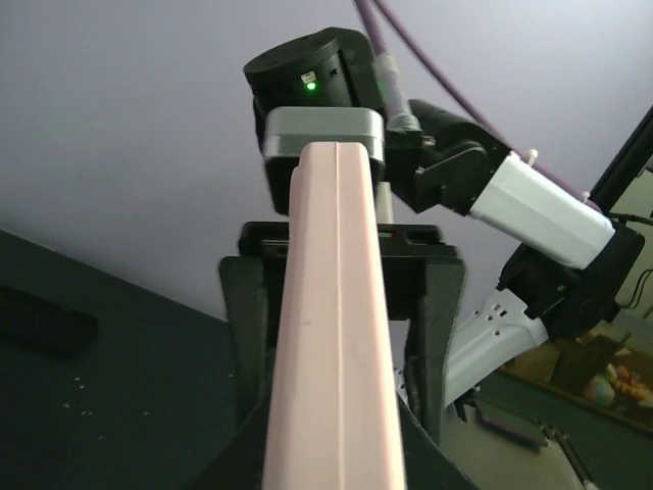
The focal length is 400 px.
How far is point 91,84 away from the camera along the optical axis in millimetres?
632

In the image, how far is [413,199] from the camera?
0.883 ft

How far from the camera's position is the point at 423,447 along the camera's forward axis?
6.9cm

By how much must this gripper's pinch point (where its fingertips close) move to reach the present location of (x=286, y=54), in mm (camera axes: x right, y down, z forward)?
(-23, -139, 122)

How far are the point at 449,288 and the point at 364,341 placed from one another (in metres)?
0.110

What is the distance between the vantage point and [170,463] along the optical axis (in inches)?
2.21

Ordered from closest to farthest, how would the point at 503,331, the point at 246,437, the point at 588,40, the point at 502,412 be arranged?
the point at 246,437 < the point at 503,331 < the point at 588,40 < the point at 502,412

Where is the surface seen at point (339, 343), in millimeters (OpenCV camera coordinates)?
(2, 18, 75)

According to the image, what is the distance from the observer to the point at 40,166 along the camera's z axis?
2.231ft

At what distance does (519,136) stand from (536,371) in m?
2.908

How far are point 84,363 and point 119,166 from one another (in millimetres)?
332

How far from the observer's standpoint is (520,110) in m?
0.615

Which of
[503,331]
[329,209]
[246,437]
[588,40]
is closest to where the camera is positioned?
[246,437]

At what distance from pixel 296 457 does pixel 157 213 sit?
0.703m

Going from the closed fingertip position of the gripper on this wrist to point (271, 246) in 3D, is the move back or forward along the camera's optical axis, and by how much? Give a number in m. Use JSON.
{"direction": "forward", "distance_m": 0.102}

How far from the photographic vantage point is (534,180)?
1.024 ft

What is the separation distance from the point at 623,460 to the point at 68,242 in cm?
332.1

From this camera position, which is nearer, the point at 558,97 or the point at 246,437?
the point at 246,437

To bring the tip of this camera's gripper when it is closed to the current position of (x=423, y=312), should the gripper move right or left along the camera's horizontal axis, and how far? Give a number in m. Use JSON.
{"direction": "right", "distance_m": 0.040}

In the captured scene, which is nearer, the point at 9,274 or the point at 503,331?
the point at 503,331

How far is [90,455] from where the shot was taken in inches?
16.42

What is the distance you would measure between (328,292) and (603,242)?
1.254ft

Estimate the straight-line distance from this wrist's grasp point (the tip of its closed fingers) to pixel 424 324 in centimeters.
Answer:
8.1

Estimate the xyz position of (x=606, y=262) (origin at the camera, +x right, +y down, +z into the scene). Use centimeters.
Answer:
(25.9, 1.4, 36.9)

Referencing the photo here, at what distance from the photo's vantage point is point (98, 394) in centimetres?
48.0

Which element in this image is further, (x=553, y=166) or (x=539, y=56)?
(x=553, y=166)

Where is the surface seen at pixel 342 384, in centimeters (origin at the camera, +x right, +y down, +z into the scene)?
(0.3, 2.4, 7.0)
